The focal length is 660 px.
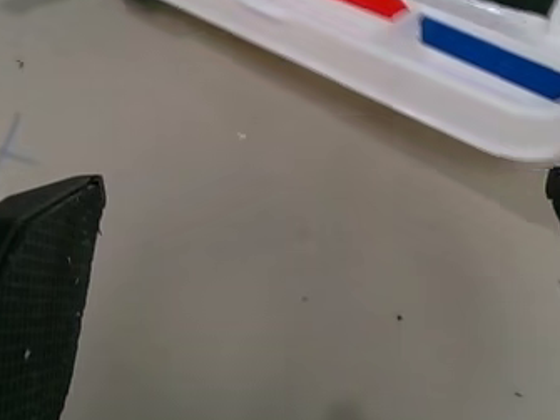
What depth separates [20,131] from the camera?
8.18 inches

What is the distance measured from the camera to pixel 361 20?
24.8cm

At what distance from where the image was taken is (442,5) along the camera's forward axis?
0.254 meters

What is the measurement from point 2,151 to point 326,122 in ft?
0.337

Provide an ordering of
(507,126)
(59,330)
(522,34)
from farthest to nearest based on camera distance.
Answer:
1. (522,34)
2. (507,126)
3. (59,330)

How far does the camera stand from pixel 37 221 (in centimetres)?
7.8

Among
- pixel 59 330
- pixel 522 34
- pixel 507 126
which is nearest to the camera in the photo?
pixel 59 330

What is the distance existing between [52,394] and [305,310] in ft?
0.300

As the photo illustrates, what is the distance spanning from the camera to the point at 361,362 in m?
0.158

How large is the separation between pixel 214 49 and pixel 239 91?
0.028m

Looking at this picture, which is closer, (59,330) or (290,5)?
(59,330)

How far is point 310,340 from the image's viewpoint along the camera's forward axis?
0.161 metres

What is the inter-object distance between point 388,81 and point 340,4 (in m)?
0.067

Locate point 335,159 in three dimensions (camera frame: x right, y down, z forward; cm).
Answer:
(1.7, -1.6, 20.6)

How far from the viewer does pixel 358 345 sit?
0.161m

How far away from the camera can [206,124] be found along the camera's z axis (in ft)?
0.707

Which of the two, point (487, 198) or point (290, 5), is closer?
point (487, 198)

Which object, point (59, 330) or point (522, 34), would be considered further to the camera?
point (522, 34)

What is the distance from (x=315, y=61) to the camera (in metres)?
0.218

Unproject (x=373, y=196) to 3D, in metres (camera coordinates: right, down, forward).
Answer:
(0.027, -0.004, 0.196)

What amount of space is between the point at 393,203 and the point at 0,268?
140mm

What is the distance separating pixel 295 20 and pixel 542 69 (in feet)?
0.286

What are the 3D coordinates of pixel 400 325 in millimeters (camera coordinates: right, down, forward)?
(29, 28, 166)
